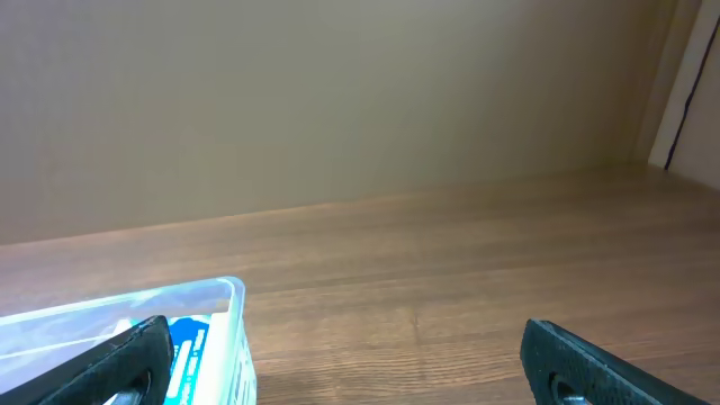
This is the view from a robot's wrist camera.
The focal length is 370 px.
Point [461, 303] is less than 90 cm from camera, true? Yes.
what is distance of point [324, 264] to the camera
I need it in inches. 18.2 in.
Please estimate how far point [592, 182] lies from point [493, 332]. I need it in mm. 403 mm.
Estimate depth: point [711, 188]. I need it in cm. 53.4 cm.
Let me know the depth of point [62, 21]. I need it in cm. 48.5 cm.
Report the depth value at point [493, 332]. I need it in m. 0.331 m.
